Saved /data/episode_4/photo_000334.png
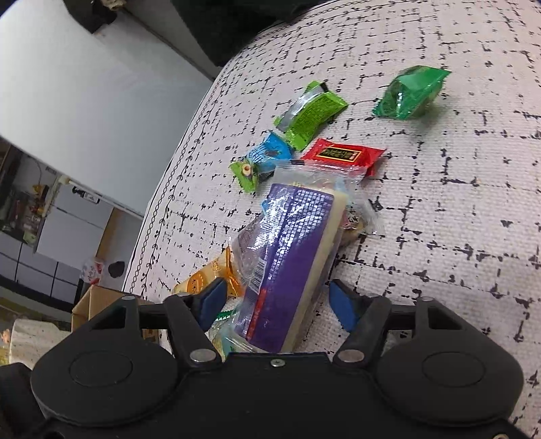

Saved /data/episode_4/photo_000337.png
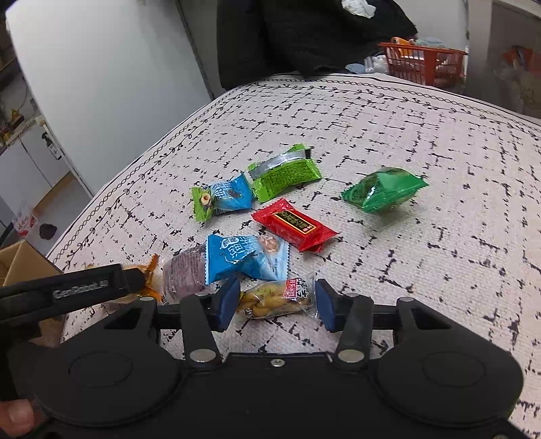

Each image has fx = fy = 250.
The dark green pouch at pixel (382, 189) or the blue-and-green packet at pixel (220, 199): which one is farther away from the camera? blue-and-green packet
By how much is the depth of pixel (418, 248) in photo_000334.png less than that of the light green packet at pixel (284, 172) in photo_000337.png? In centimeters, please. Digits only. 10.4
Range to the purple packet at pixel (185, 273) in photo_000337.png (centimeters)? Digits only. 18.1
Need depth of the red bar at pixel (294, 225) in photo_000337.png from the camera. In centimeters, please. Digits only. 18.8
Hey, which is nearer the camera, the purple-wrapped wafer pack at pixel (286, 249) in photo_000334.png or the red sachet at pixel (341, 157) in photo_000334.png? purple-wrapped wafer pack
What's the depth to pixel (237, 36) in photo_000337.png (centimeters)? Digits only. 39.3
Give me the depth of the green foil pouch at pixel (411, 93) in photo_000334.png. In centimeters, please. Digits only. 12.5
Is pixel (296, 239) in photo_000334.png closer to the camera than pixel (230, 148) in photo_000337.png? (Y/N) Y
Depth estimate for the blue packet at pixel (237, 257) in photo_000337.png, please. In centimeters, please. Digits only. 17.6
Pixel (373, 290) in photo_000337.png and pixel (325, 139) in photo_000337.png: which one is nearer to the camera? pixel (373, 290) in photo_000337.png
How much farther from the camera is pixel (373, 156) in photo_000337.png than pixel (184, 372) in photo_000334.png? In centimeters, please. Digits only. 18.9
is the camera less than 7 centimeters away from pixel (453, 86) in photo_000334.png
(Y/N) N
